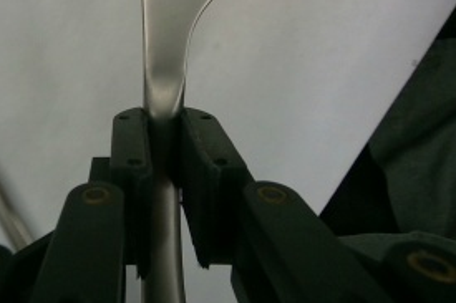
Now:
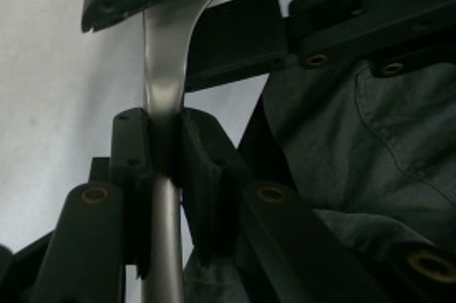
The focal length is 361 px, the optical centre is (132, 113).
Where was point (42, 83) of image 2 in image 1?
[233, 17]
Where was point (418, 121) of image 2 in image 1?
out of view
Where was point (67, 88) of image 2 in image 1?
[250, 27]
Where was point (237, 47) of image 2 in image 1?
moved
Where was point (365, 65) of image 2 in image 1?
out of view
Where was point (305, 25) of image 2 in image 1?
moved
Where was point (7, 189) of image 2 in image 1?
hidden
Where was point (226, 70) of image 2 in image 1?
moved
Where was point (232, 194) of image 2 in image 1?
on the gripper
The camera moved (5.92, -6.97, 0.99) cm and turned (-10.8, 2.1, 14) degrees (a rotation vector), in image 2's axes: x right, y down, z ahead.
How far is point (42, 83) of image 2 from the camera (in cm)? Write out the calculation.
In image 1: (233, 17)
Lens distortion: small
Without the rotation = (233, 17) rotated by (10.8, -2.1, -14) degrees = (190, -81)
Parallax in y = -81 - 83 = -164 px
Pixels from centre = -81 - 113 = -194 px
Depth = (focal length * move down - pixels from centre * move ahead) / parallax = (361 * (-6.97) - (-194) * 0.99) / (-164) = (-2516.17 - (-192.06)) / (-164) = -2324.11 / (-164) = 14.2 cm
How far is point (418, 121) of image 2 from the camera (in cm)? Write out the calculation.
In image 1: out of view, so can't triangulate
Estimated depth ≈ 21.7 cm
